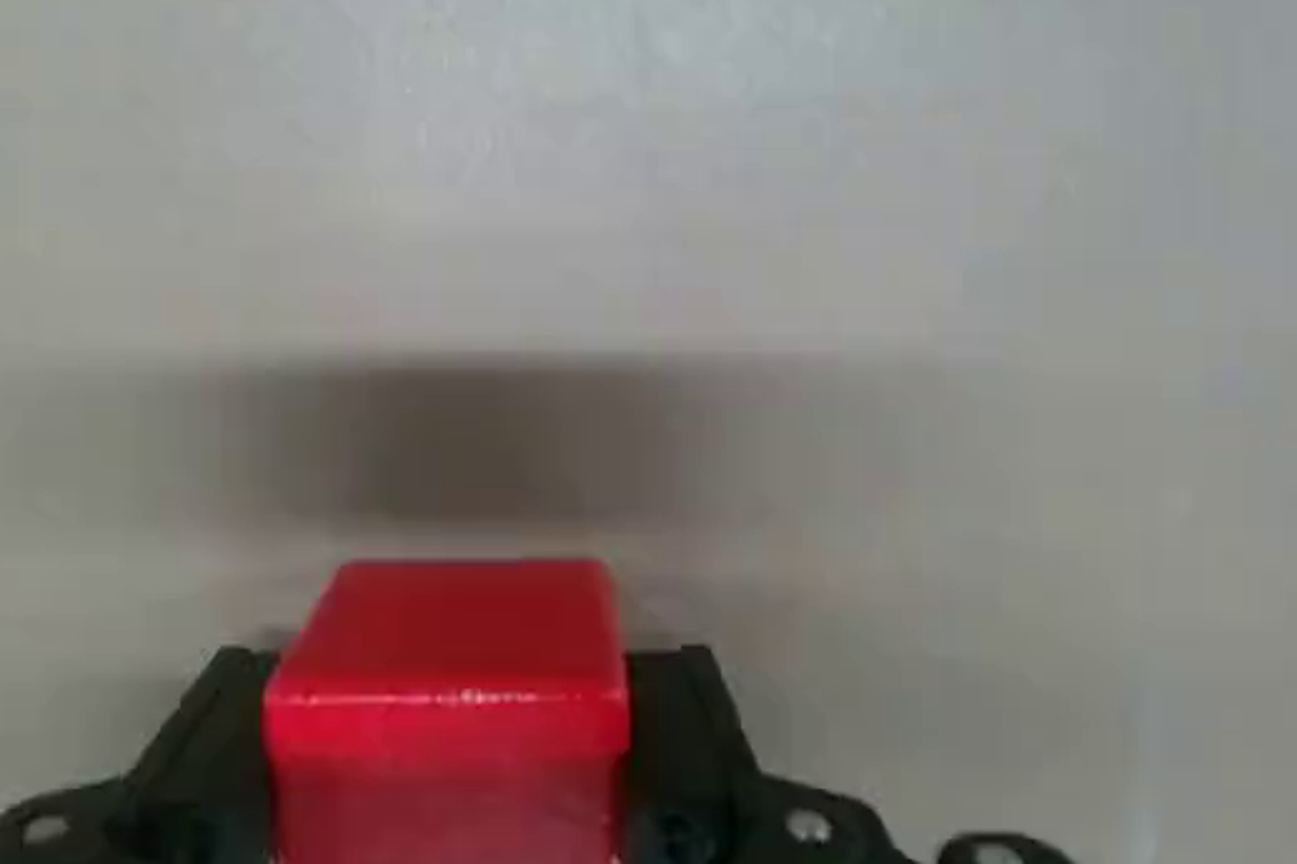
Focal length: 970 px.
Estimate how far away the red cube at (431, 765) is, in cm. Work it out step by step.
Physical size ~ 4.1 cm
Edge pixels: (274, 765), (617, 765)
Apparent size = 617 - 274 = 343 px
Depth = focal length * physical size / apparent size = 970 * 4.1 / 343 = 11.6 cm
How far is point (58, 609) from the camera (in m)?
0.173
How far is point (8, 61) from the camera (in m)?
0.160
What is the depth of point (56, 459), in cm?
16.9
